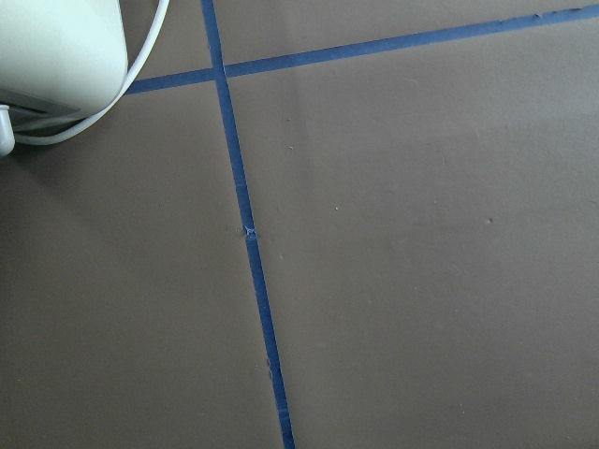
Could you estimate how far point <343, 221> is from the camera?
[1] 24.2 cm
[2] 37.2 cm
2
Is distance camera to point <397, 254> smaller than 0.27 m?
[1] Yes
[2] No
2
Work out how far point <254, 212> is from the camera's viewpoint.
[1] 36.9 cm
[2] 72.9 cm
1
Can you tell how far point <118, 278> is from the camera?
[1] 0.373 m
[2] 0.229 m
1
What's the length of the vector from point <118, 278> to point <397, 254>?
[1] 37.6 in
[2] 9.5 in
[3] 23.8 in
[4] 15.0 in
2
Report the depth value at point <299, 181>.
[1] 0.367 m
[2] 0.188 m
1
